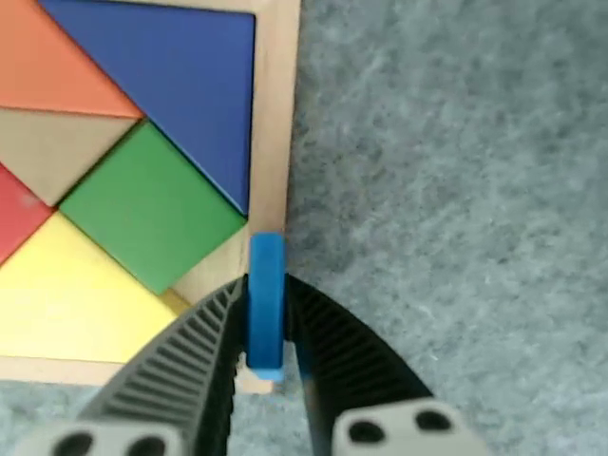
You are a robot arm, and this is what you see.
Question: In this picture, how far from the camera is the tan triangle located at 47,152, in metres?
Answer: 0.105 m.

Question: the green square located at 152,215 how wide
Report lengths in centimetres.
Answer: 3.5 cm.

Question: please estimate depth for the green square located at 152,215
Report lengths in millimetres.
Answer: 113 mm.

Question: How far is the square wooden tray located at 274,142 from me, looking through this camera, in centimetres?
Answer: 10.6 cm.

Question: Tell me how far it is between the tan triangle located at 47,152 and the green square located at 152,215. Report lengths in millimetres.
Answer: 28 mm.

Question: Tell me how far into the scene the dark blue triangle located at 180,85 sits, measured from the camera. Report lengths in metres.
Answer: 0.099 m.

